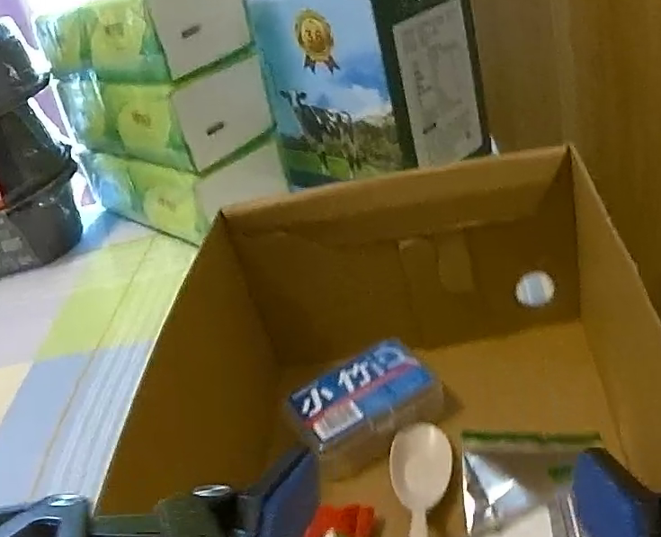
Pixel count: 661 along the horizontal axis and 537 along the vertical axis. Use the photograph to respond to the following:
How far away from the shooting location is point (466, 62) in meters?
0.59

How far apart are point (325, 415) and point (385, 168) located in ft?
0.90

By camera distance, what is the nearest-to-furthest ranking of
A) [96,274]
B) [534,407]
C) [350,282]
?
[534,407] → [350,282] → [96,274]

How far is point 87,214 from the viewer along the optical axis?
0.79 m

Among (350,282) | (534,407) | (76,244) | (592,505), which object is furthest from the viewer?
(76,244)

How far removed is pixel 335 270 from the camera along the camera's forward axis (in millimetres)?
416

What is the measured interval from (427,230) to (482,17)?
1.241ft

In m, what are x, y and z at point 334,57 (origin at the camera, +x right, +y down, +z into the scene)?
(-0.001, -0.178, 0.551)

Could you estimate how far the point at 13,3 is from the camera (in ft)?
4.59

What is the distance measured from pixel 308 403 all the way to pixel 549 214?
180 millimetres

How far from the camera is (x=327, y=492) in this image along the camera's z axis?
0.37m

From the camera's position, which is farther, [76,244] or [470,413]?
[76,244]

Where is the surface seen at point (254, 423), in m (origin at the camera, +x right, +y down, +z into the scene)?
(-0.047, 0.092, 0.396)

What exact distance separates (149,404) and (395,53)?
356 mm

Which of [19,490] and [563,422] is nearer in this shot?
[563,422]

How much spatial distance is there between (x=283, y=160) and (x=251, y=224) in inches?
9.37

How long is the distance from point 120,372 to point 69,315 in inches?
5.03

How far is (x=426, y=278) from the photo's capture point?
0.41 metres

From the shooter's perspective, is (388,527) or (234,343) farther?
(234,343)

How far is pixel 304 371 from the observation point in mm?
458

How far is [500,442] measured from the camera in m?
0.32

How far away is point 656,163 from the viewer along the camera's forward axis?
753mm

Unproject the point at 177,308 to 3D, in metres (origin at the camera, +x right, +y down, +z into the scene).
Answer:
(-0.076, 0.019, 0.330)
